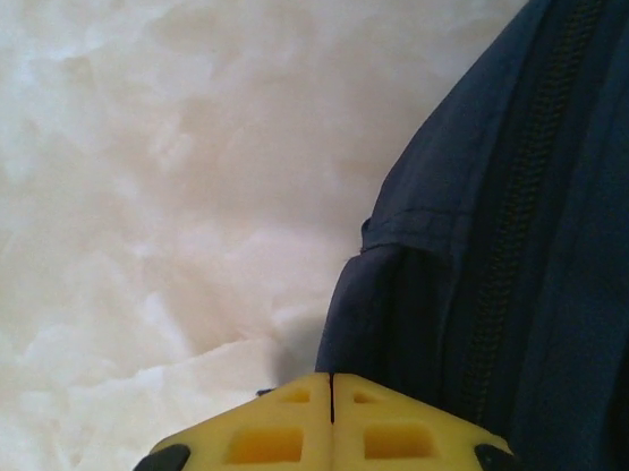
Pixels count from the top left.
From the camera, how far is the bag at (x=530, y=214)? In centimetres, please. Somewhere near 7.9cm.
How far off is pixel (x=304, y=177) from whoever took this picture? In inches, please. Approximately 5.8in.
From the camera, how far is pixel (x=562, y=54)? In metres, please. It's about 0.080m away.
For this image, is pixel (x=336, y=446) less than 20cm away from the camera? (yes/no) yes
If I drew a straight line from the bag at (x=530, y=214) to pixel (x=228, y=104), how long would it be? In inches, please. It's about 4.2in.
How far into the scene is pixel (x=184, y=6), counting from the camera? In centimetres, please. That's 15.3cm.
